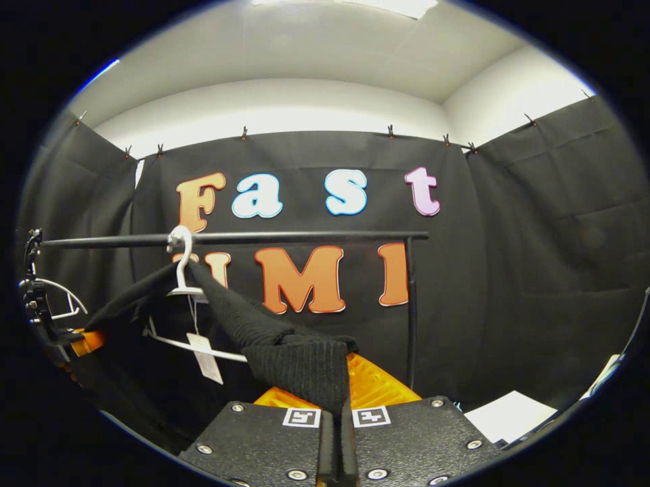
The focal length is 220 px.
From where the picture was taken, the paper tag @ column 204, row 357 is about 24 cm away.
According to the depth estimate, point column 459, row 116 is 157 cm from the camera.
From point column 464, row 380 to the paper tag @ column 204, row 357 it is 159 cm.
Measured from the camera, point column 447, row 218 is 107 cm away.
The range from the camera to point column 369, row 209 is 104 cm.
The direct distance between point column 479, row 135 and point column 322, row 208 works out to 176 cm.
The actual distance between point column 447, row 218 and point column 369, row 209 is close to 47 cm.
